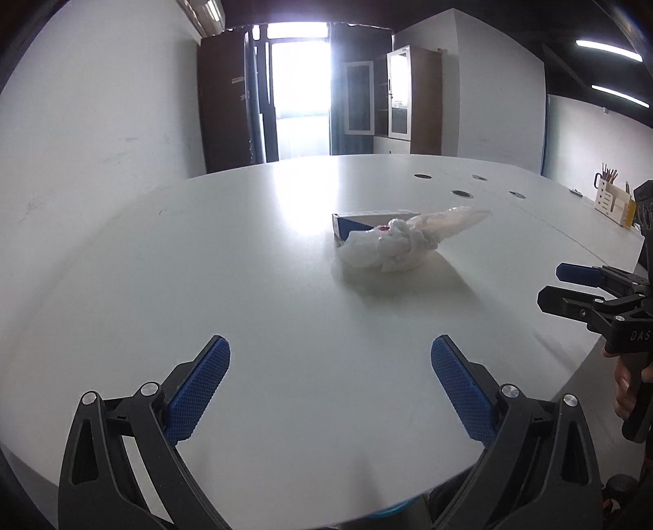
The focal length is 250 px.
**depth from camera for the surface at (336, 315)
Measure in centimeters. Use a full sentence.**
Looking through the camera, the surface at (336, 315) is about 24.2 cm away.

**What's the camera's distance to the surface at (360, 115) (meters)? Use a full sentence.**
From the lens, the surface at (360, 115) is about 2.749 m away.

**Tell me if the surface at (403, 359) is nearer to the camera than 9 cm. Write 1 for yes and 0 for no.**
0

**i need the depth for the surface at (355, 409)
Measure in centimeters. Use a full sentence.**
Relative to the camera, the surface at (355, 409) sits at a depth of 15.9 cm.

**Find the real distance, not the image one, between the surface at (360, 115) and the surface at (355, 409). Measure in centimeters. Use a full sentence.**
The actual distance between the surface at (360, 115) and the surface at (355, 409) is close to 333.9 cm.

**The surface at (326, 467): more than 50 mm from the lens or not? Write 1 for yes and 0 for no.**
1

